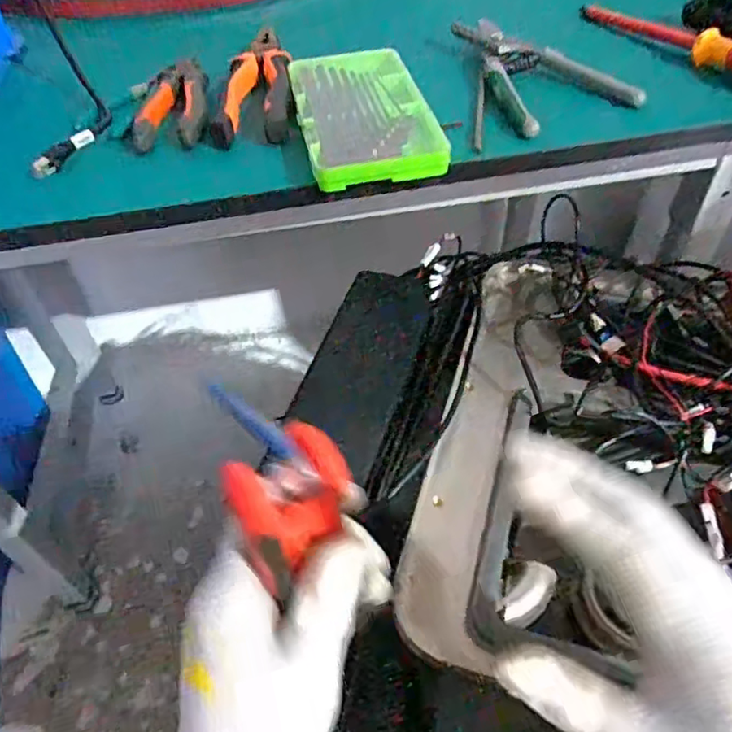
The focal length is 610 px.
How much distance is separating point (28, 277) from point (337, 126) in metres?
0.920

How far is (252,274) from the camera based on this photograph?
4.318 ft

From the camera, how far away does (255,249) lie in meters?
1.297

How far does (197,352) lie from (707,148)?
108.3 cm

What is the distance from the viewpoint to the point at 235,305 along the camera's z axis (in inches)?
52.96

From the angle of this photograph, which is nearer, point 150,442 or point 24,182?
point 24,182

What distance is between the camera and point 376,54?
0.539 m

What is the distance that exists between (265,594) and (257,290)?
113.9 centimetres

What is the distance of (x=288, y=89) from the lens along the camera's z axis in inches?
19.75

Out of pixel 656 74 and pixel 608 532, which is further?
pixel 656 74

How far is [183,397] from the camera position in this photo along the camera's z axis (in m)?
1.390

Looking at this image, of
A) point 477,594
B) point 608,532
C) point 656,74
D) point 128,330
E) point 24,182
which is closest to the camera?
point 608,532

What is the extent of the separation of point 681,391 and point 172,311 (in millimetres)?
1094

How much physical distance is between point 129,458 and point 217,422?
206 mm

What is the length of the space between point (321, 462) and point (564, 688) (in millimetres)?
117

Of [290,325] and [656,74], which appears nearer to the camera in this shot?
[656,74]

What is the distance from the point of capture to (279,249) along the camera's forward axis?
4.263 ft

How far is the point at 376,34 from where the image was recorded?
0.845m

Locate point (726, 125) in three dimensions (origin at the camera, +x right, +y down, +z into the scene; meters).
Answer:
(0.311, -0.207, 0.525)

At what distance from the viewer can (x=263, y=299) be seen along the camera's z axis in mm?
1344

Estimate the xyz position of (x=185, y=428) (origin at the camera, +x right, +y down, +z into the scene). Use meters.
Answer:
(-0.417, 0.143, 1.404)

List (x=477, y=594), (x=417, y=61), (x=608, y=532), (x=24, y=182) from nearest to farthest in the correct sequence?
(x=608, y=532), (x=477, y=594), (x=24, y=182), (x=417, y=61)

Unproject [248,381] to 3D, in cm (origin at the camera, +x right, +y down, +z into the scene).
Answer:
(-27.3, 3.5, 141.4)
